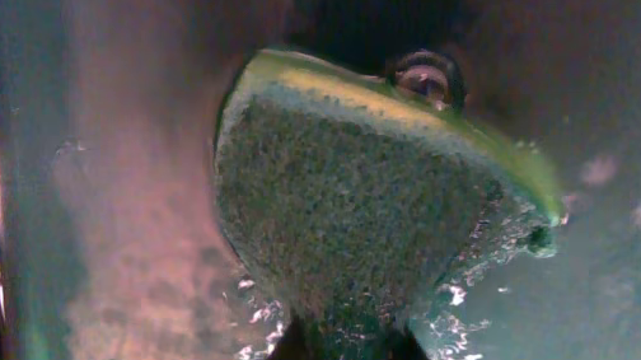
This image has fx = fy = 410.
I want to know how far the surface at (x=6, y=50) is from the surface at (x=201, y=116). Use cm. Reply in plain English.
Approximately 3.8 centimeters.
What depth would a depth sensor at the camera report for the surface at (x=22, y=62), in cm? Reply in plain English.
Its depth is about 8.2 centimeters.
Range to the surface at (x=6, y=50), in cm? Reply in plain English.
Roughly 8.2 centimeters from the viewpoint.
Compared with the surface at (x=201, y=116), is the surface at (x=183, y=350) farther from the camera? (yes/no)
yes
